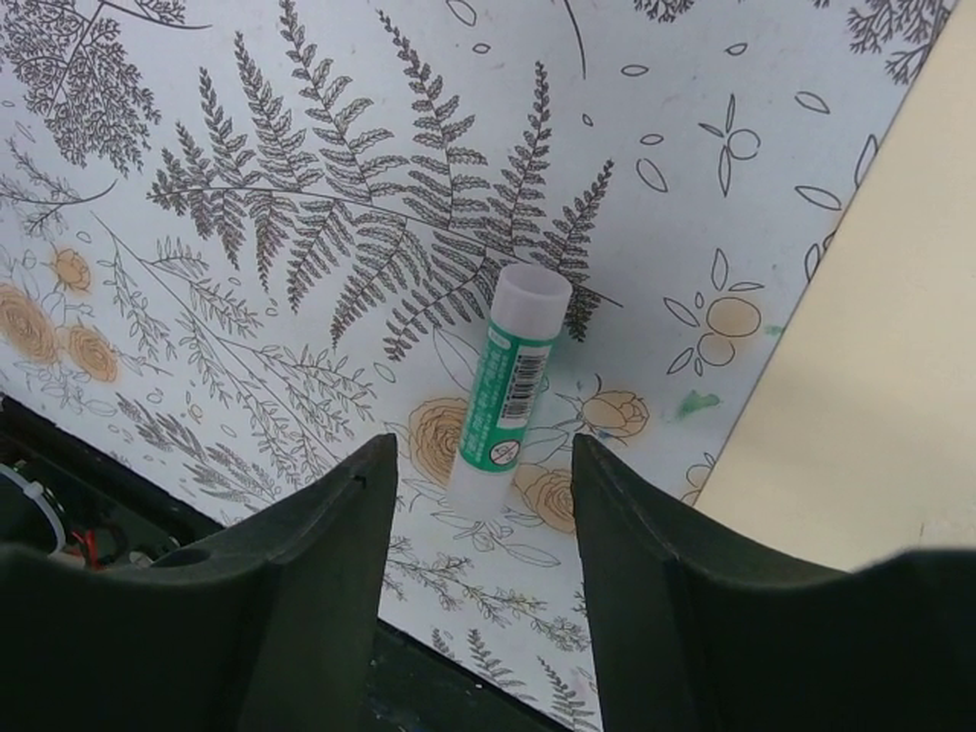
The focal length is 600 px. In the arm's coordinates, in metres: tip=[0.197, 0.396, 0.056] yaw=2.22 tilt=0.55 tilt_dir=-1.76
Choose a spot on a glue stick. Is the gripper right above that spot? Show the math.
Glue stick: at (529, 301)
Spot straight below the gripper: (512, 409)
Error right in the picture ≈ 0.004 m
Error up in the picture ≈ 0.031 m
Picture right, in the arm's axes = (cos(yaw), sin(yaw)) = (cos(2.22), sin(2.22)) = (-0.605, 0.797)
Picture up, in the arm's axes = (-sin(yaw), cos(yaw)) = (-0.797, -0.605)
Move = error right × picture right + error up × picture up = 0.004 × (-0.605, 0.797) + 0.031 × (-0.797, -0.605) = (-0.027, -0.016) m
Goal = tip + move = (0.197, 0.396) + (-0.027, -0.016) = (0.170, 0.380) m
Distance to move = √((-0.027)² + (-0.016)²) = 0.031 m
Lined up (within 0.02 m)? 0.031 ≥ 0.02, so no
